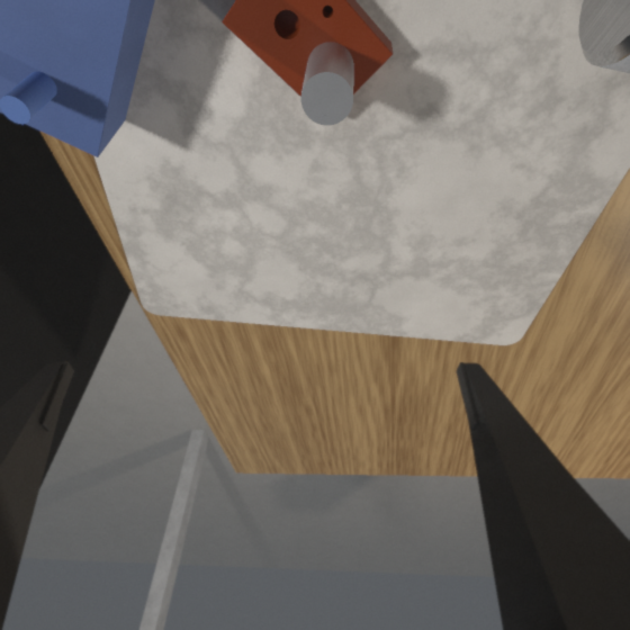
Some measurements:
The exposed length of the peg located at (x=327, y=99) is 4 cm.
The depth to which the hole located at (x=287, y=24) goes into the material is 1 cm.
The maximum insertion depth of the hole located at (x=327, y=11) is 1 cm.
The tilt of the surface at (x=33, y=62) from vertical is 90°.
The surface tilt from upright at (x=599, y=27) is 0°.
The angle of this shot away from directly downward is 48°.
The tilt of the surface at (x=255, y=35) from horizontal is 0°.
